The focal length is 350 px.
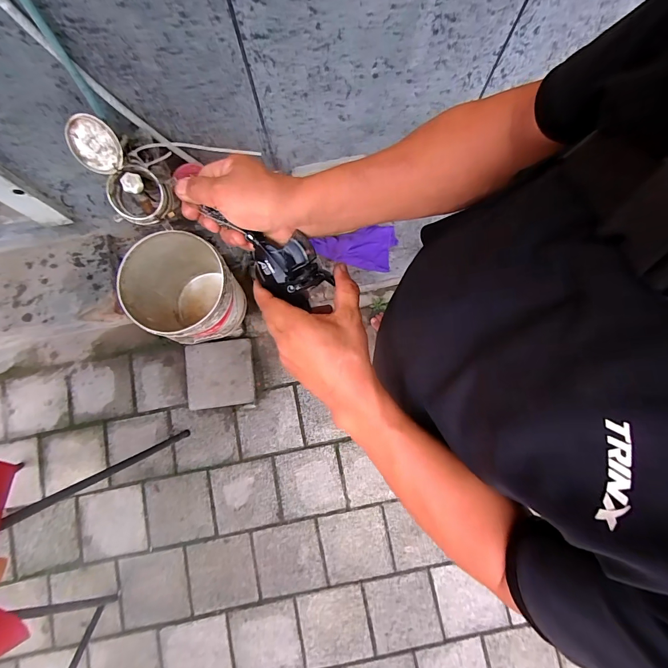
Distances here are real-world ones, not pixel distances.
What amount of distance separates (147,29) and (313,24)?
0.313 meters

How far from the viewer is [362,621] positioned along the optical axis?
1.199m

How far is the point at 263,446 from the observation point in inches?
51.76

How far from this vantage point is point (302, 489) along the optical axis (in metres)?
1.287

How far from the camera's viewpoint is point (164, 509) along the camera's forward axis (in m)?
1.259

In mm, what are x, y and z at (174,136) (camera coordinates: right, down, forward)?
(-410, -508, 897)

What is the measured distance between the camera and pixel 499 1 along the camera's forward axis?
720mm

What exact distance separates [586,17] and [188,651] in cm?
211.4

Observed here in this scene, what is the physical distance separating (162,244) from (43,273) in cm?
56.7

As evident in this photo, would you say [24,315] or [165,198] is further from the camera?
[24,315]

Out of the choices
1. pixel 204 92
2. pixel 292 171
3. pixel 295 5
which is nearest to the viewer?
pixel 295 5

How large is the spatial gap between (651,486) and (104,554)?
1.596 m

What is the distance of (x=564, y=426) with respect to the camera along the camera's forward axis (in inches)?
7.30

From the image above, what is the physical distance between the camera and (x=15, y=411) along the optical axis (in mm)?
1295

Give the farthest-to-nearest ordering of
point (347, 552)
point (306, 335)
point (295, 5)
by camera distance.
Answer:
point (347, 552), point (295, 5), point (306, 335)

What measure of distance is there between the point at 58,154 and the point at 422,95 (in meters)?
0.945

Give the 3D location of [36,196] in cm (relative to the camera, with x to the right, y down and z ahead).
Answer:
(-82.1, -38.1, 96.1)

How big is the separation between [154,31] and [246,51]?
0.564 feet

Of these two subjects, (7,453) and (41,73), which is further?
(7,453)

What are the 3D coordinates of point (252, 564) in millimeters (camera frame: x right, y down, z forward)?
(-292, 828, 1246)

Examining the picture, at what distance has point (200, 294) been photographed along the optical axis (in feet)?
4.337

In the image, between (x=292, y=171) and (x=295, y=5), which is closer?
(x=295, y=5)

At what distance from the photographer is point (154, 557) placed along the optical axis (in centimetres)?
123.2
